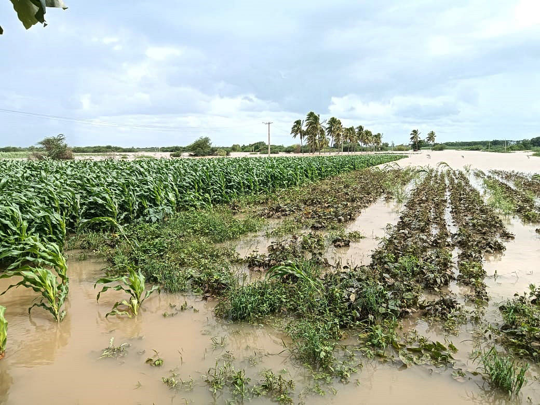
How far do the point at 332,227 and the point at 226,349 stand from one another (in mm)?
5587

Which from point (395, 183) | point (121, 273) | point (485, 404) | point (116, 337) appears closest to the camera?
point (485, 404)

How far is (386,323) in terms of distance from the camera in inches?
141

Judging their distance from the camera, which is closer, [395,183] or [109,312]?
[109,312]

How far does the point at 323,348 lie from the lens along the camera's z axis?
308cm

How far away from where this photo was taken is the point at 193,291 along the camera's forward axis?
4.67 meters

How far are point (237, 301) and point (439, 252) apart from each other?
3.94m

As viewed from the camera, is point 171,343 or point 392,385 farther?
point 171,343

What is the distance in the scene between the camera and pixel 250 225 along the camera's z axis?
324 inches

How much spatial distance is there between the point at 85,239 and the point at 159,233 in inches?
59.2

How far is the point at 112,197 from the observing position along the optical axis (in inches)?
315

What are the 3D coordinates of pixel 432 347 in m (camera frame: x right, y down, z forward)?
(1.61, 1.44, 3.21)

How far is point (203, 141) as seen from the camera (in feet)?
233

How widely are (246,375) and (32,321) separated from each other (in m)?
2.86

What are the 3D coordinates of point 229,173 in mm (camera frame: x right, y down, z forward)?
(-1670, -1202, 13289)

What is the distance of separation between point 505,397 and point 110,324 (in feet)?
13.2

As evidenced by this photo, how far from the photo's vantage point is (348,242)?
691cm

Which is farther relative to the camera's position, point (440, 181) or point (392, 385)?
point (440, 181)

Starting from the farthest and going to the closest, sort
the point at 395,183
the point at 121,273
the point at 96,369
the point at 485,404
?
the point at 395,183 > the point at 121,273 > the point at 96,369 > the point at 485,404

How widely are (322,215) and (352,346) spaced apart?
641 cm

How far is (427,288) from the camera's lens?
4695 millimetres

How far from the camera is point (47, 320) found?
400 centimetres

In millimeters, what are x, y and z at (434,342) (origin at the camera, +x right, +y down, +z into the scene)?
(1715, 1466, 3385)
